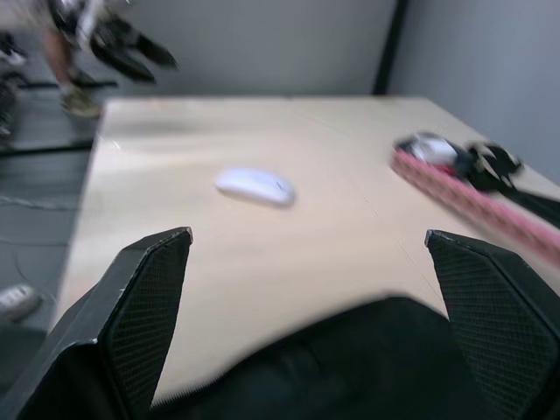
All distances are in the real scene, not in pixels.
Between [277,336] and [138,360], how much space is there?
264 mm

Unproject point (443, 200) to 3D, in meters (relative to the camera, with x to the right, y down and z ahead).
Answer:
(0.250, -0.011, 0.520)

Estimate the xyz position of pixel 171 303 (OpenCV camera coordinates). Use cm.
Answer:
(-2.7, 2.4, 8.6)

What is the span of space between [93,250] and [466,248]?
14.84 inches

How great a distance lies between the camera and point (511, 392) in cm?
6.7

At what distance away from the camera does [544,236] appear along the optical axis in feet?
1.285

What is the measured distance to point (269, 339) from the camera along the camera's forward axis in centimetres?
31.2

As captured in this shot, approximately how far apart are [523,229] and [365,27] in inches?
24.59

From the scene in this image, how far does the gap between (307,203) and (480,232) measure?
240mm

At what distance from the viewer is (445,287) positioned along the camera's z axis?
9.3cm

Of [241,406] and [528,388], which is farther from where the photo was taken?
[241,406]

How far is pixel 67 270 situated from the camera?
34.3 cm

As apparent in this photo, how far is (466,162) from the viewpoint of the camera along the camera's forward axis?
568mm

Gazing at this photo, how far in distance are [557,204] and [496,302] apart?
61.0cm

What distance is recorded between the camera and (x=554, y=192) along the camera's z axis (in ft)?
1.940

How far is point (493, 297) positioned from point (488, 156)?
2.022 feet

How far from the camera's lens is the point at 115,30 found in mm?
468

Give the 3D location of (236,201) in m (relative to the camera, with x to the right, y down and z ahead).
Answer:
(-0.057, -0.008, 0.462)

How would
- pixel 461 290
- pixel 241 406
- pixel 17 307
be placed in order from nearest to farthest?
pixel 461 290 < pixel 241 406 < pixel 17 307

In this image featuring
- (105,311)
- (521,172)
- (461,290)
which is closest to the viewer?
(105,311)

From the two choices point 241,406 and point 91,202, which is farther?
point 91,202

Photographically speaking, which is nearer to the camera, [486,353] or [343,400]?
[486,353]

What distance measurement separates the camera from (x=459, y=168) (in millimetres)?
561
